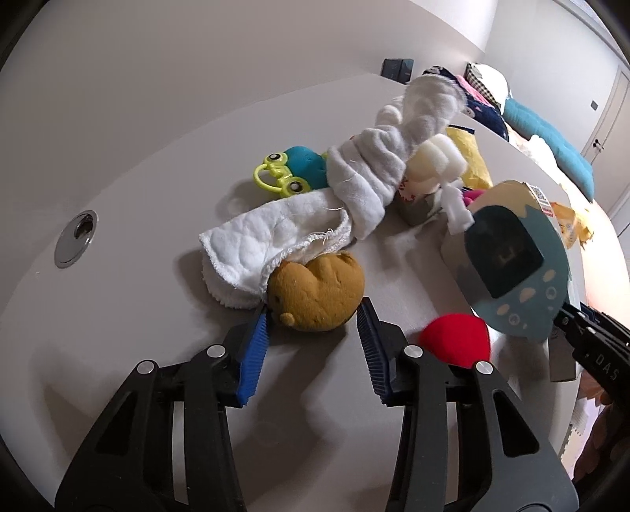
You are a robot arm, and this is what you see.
pixel of the small brown plush toy - [315, 276]
red plush pixel - [457, 339]
the spot at [440, 134] depth estimate - 14.6 cm
depth at the white cloth at [315, 225] - 13.6 cm
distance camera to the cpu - Cpu not found
distance from camera to the spot at [225, 312] - 13.0 cm
